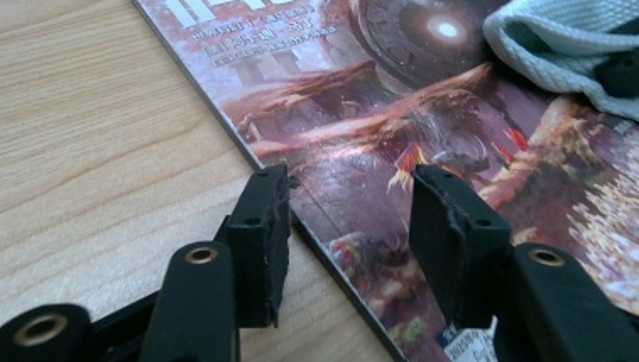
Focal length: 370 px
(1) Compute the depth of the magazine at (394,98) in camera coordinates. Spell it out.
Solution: fourteen centimetres
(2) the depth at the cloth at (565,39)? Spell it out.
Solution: sixteen centimetres
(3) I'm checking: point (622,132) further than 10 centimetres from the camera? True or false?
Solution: true
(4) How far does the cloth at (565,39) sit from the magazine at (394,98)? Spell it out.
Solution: nine centimetres
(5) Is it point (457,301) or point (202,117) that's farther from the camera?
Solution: point (202,117)
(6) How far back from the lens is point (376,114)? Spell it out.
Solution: thirteen centimetres
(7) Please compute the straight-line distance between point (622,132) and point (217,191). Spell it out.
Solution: seventeen centimetres
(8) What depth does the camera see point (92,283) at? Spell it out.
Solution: nine centimetres
